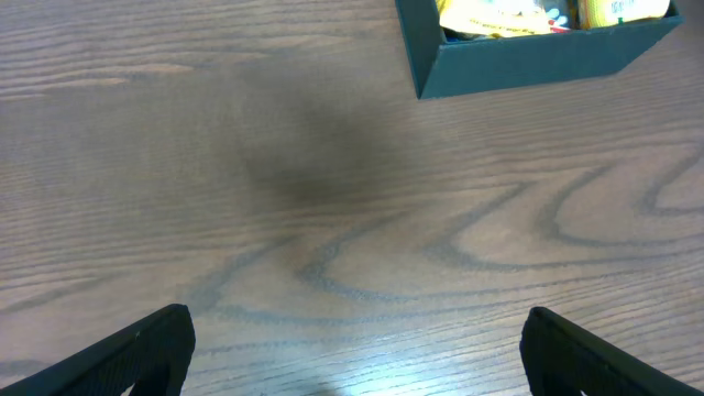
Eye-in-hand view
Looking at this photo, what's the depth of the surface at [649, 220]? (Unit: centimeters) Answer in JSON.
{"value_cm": 31.4}
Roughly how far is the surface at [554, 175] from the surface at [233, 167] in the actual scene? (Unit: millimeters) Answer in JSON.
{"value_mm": 289}
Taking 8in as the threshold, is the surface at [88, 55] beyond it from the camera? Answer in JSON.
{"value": true}
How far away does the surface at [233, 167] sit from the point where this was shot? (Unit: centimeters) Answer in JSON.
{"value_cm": 31.7}
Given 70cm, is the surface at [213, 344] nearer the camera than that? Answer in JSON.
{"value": true}
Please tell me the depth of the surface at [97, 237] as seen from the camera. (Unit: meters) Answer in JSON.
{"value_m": 0.298}
